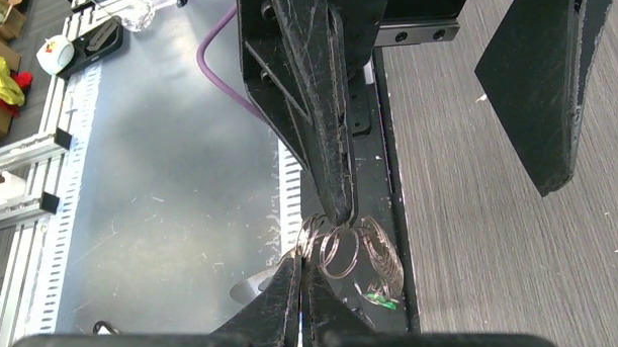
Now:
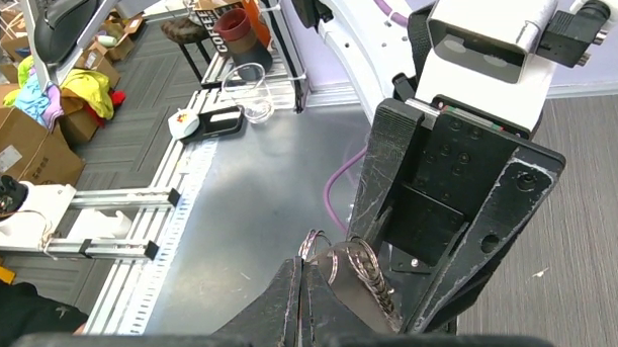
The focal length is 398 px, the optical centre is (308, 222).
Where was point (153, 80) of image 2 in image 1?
hidden
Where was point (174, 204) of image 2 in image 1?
[67, 147]
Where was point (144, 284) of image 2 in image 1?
[51, 242]
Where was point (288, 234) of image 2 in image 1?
[196, 139]
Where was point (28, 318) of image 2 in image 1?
out of view
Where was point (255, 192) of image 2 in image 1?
[152, 107]
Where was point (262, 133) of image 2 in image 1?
[147, 39]
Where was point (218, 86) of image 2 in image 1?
[91, 5]
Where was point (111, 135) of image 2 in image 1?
[29, 121]
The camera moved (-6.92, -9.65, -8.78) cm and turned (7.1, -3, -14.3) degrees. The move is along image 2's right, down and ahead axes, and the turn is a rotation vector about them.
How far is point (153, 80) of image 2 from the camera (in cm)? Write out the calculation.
In image 1: hidden, so can't triangulate
Depth by eye ≈ 250.2 cm
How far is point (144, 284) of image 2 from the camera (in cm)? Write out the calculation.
In image 1: (51, 242)
Lens distortion: small
Without the rotation = (51, 242) rotated by (-7.1, 3, 14.3) degrees = (75, 230)
Parallax in x = 75 - 144 = -69 px
Pixels from centre = 75 - 308 = -233 px
Depth = (focal length * move right - pixels from centre * move ahead) / parallax = (398 * (-6.92) - (-233) * (-8.78)) / (-69) = (-2754.16 - 2045.74) / (-69) = -4799.9 / (-69) = 69.6 cm
